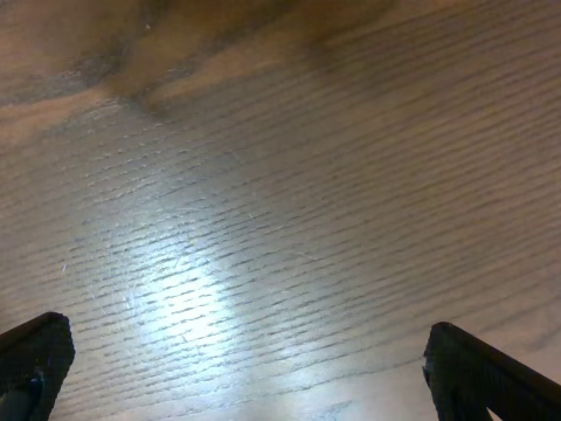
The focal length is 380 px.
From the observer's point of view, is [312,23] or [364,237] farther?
[364,237]

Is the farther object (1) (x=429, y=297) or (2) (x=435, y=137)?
(1) (x=429, y=297)

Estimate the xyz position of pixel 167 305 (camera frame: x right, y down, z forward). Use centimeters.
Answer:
(-5.5, 4.6, 17.9)

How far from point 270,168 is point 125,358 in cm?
12.1

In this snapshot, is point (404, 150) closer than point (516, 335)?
Yes

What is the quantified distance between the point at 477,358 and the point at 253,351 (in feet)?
0.434

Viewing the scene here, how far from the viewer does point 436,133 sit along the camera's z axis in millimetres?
167

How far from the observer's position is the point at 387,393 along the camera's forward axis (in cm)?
21.1

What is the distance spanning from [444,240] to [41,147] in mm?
184

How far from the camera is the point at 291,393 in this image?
8.04 inches

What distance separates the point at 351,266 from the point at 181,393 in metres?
0.112

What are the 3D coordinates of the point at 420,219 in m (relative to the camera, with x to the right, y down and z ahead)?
(0.063, 0.004, 0.179)

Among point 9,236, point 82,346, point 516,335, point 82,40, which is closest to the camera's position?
point 82,40

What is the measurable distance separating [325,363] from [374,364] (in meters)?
0.026

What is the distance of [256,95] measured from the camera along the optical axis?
153 mm

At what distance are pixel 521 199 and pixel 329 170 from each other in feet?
0.297

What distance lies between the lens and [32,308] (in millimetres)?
172

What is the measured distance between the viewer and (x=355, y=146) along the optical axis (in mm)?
165

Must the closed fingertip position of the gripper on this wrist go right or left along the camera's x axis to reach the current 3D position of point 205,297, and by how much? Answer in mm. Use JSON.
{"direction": "left", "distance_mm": 27}

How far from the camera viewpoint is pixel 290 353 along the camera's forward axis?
0.642ft

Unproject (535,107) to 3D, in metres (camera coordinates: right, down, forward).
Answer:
(0.107, -0.044, 0.169)

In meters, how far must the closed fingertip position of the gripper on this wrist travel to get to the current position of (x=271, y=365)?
0.112

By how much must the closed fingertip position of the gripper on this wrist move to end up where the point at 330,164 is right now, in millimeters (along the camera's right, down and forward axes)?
(30, -54, 72)

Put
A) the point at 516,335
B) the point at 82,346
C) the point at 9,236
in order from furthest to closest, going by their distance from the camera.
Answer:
the point at 516,335
the point at 82,346
the point at 9,236

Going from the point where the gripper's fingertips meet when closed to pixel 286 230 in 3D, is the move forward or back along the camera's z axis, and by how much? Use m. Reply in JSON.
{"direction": "forward", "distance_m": 0.079}

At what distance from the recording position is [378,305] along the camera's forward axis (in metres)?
0.192

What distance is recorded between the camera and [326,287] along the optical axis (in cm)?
18.5
